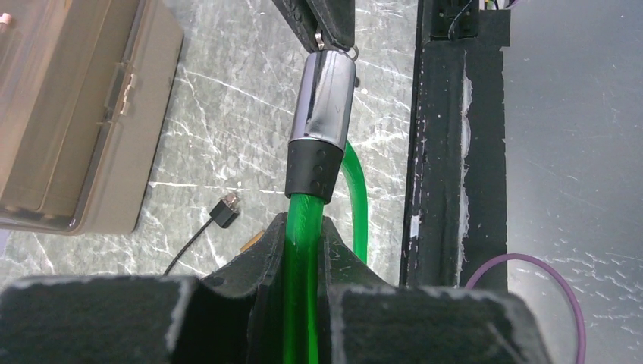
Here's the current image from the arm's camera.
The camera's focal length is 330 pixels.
pixel (186, 84) camera range:
60.1 centimetres
farthest of pixel (161, 129) and the chrome lock barrel at (324, 95):
pixel (161, 129)
pixel (212, 89) range from camera:
58.4 centimetres
pixel (161, 129) → the chrome lock barrel at (324, 95) length:
55.1 centimetres
distance between pixel (609, 234) and pixel (413, 210):
22.6 centimetres
distance camera to pixel (600, 194):
39.7 centimetres
sensor-to-pixel (107, 111) distance:
46.4 centimetres
